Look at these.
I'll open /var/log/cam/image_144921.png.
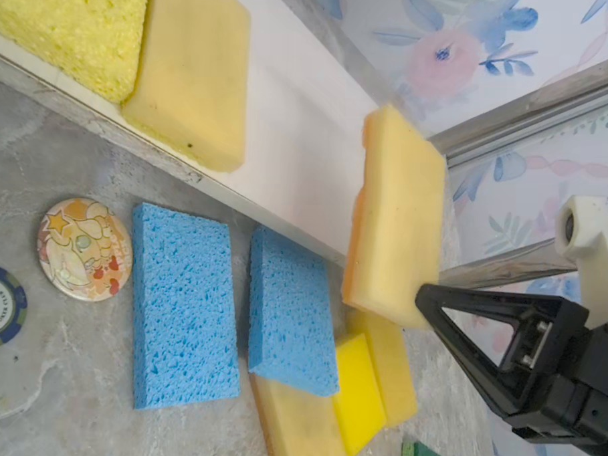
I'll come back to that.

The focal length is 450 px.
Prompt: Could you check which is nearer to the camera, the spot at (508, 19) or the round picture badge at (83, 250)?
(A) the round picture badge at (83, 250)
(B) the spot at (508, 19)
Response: (A)

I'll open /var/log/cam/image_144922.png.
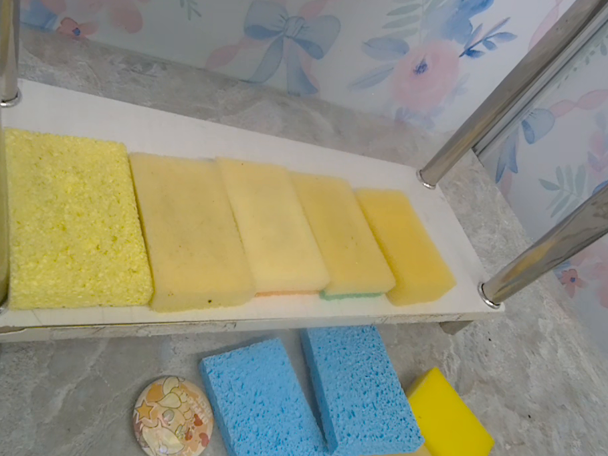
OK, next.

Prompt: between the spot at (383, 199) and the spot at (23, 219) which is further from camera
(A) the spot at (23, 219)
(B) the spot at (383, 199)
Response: (B)

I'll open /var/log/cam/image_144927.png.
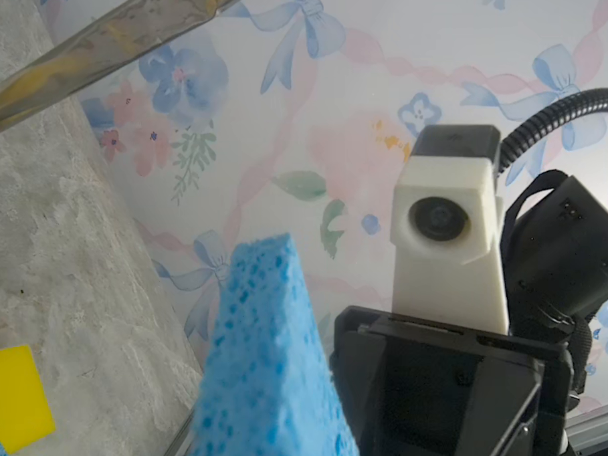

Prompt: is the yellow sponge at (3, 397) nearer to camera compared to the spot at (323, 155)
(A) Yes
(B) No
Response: (A)

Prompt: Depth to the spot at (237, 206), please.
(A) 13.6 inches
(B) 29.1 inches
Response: (B)

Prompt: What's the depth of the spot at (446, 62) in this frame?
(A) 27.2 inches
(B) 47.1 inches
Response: (A)

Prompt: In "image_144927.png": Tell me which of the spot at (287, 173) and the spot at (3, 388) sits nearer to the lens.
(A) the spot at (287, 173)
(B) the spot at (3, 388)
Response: (B)

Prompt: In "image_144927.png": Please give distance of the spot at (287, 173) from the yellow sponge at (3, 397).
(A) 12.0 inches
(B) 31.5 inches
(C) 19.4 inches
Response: (C)

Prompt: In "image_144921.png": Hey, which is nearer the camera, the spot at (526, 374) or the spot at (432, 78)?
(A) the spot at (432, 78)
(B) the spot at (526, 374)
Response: (B)

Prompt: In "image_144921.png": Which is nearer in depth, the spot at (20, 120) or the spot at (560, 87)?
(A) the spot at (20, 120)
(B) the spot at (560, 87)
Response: (A)

